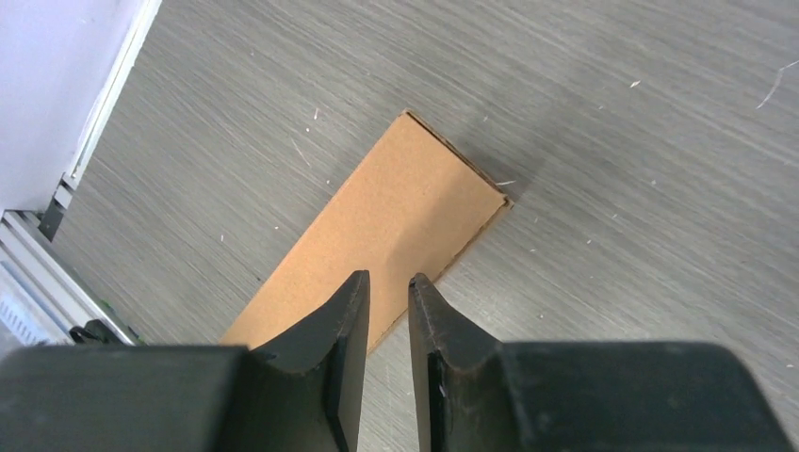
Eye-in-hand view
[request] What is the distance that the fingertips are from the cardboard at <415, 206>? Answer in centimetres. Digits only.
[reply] 4.0
